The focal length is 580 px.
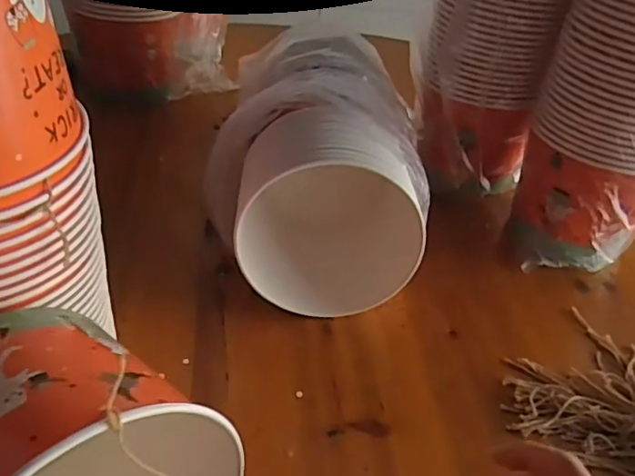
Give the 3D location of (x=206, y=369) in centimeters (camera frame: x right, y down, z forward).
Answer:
(-9.4, 11.1, 49.0)

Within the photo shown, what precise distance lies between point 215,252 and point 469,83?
33.6cm

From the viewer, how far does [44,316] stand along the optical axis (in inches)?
13.67

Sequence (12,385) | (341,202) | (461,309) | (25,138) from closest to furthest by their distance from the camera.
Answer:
1. (12,385)
2. (25,138)
3. (461,309)
4. (341,202)

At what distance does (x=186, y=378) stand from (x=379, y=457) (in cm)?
16.9

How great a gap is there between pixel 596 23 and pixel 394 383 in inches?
14.73

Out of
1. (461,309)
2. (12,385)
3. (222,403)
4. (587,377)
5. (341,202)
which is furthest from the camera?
(341,202)

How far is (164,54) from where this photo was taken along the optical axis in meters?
0.847

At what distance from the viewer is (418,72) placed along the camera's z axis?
715mm

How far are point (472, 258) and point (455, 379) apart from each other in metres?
0.209

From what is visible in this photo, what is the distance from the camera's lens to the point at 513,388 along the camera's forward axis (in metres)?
0.501

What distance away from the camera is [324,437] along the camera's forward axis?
450 mm

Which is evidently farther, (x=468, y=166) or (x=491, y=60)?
(x=468, y=166)

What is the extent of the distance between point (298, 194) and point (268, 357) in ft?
0.704

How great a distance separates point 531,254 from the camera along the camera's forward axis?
652 mm

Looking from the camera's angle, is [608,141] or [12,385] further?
[608,141]

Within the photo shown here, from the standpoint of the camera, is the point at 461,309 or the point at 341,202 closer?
the point at 461,309

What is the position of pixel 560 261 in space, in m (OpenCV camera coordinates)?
(0.271, 0.026, 0.644)

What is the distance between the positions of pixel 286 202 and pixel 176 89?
1.249 feet

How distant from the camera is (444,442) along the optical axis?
456 mm

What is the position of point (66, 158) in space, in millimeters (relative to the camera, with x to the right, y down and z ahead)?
(-155, -49, 357)

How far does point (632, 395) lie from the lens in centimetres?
49.7

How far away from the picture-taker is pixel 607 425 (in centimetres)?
47.2
